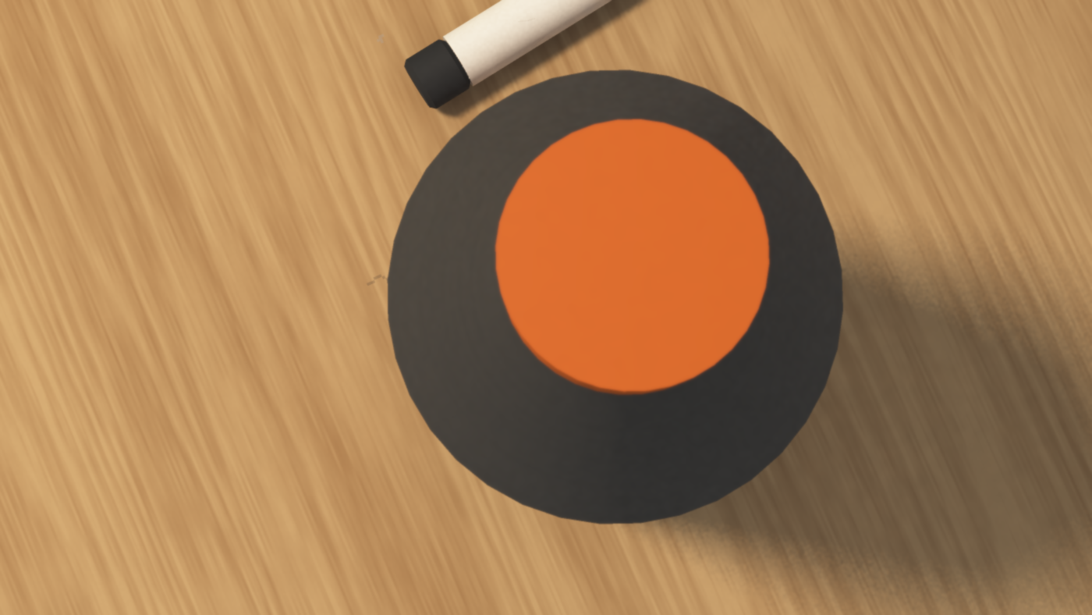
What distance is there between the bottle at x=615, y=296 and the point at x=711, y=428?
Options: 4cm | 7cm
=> 4cm
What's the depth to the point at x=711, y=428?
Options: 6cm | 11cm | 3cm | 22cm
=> 22cm
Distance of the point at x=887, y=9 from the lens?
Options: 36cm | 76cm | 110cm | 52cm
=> 36cm
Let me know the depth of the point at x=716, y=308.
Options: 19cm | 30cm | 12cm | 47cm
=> 19cm
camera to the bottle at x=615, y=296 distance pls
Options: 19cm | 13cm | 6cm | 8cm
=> 19cm
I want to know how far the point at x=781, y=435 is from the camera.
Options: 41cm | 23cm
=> 23cm
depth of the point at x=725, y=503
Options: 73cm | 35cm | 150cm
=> 35cm
